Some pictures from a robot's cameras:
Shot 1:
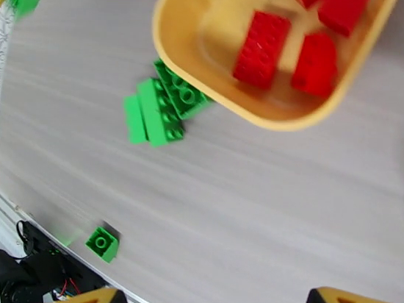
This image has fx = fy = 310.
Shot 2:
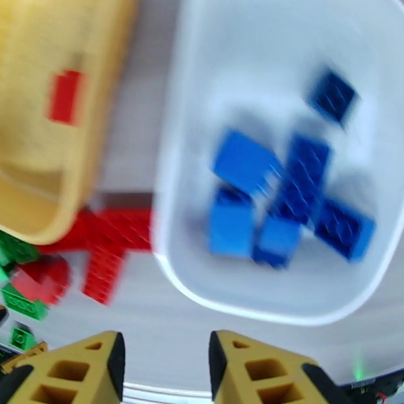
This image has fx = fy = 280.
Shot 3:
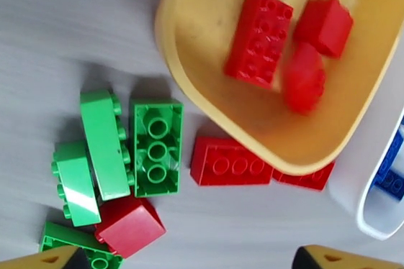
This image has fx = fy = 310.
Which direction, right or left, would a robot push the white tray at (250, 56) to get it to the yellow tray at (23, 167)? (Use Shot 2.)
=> left
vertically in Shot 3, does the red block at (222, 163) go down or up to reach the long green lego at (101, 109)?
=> up
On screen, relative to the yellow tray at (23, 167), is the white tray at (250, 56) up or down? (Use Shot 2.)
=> up
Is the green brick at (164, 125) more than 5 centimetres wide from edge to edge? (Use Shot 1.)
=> No.
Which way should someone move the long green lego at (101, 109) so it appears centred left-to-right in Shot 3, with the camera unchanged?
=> right
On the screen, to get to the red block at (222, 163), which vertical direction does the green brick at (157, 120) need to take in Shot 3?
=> down
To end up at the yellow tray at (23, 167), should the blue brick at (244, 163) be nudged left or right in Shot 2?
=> left
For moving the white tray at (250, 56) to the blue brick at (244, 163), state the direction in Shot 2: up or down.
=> down
